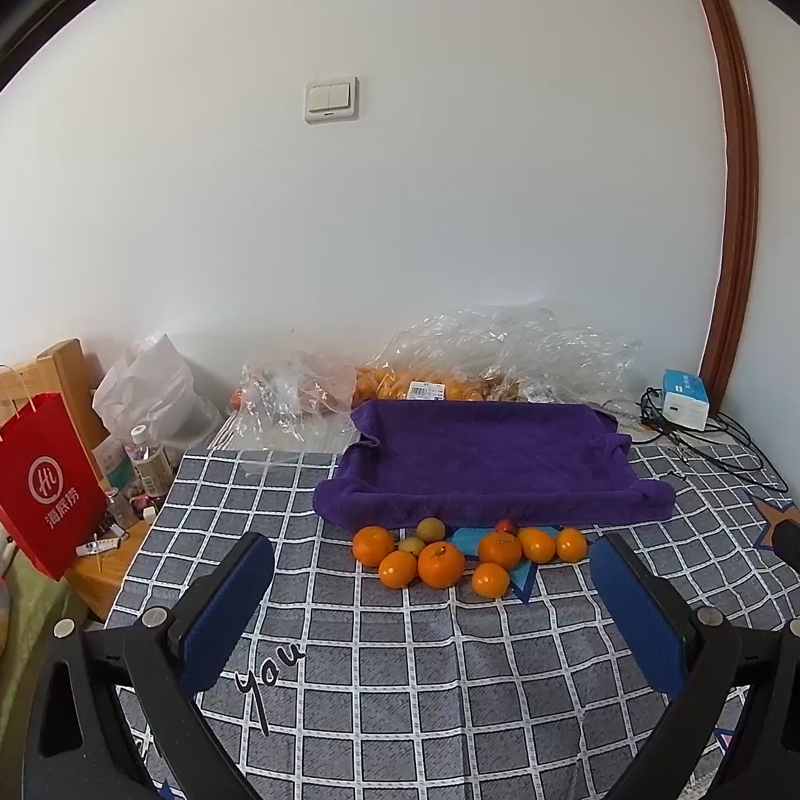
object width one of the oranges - 4cm
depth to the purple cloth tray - 48cm
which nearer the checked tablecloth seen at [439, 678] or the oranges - the checked tablecloth
